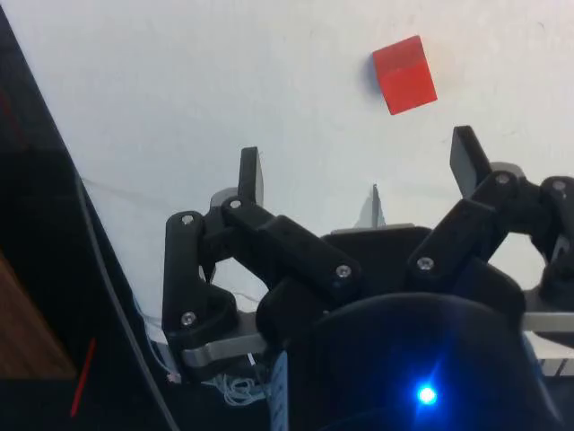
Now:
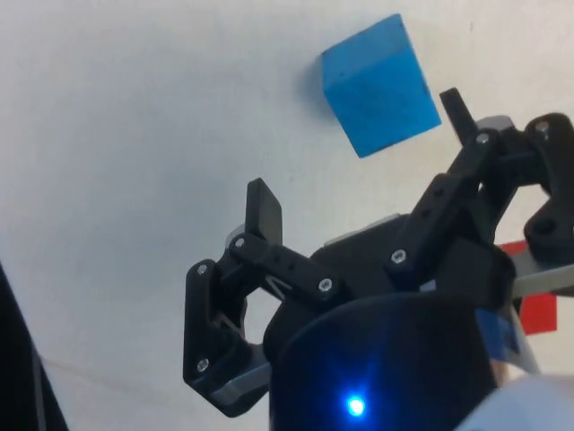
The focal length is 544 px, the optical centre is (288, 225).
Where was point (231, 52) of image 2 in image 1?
out of view
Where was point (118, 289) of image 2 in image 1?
[128, 116]
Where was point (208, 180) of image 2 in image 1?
[175, 13]
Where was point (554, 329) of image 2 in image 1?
[434, 99]
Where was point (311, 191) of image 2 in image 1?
[249, 14]
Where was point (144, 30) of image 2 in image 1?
out of view
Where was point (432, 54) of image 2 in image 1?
out of view
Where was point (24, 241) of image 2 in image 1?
[57, 80]
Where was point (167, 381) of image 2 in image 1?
[177, 196]
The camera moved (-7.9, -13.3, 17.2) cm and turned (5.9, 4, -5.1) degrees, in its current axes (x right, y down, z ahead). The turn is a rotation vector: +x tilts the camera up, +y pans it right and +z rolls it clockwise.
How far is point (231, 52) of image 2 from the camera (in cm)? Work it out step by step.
Match in image 1: out of view, so can't triangulate
Depth ≈ 33.2 cm
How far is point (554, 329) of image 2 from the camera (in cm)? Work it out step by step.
Match in image 1: (434, 99)
Lens distortion: small
With the camera's turn undone = (434, 99) rotated by (-5.9, -4, 5.1) degrees = (400, 170)
Disparity in y = 170 - 329 = -159 px
Pixels from centre = 170 - 225 = -55 px
Depth = (focal length · move down - pixels from centre · move ahead) / disparity = (544 · (-13.3) - (-55) · 17.2) / (-159) = (-7235.2 - (-946)) / (-159) = -6289.2 / (-159) = 39.6 cm
